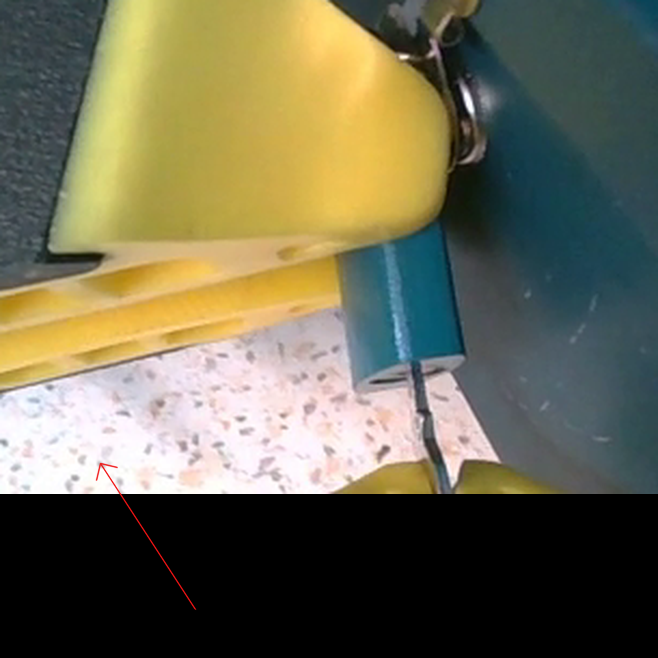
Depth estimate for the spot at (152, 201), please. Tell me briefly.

0.070 m or so.

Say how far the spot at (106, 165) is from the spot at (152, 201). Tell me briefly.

Approximately 0.005 m.

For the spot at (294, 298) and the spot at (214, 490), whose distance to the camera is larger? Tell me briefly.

Probably the spot at (214, 490).

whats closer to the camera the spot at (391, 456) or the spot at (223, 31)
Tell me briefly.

I'd say the spot at (223, 31).

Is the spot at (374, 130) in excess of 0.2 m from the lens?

No

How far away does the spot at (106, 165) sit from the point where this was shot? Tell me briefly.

Approximately 0.069 m.

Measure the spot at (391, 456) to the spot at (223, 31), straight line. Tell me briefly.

About 0.119 m apart.

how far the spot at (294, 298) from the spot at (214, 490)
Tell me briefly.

0.098 m

